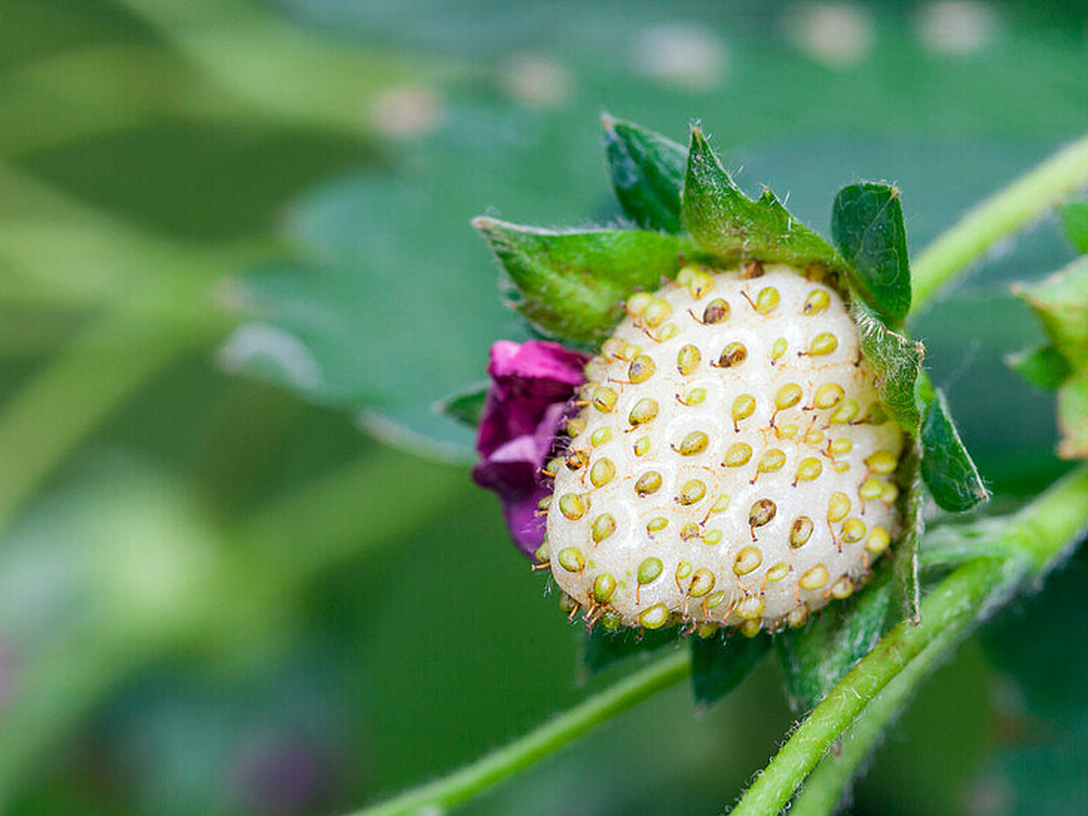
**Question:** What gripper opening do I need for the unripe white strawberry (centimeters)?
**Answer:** Around 1.7 cm

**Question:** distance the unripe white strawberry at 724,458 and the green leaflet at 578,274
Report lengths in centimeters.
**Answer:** Around 1.4 cm

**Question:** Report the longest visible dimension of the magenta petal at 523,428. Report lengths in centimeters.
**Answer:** Around 1.1 cm

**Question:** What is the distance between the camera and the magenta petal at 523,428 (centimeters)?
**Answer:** Around 12.2 cm

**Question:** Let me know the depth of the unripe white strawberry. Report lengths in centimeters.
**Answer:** Around 11.6 cm

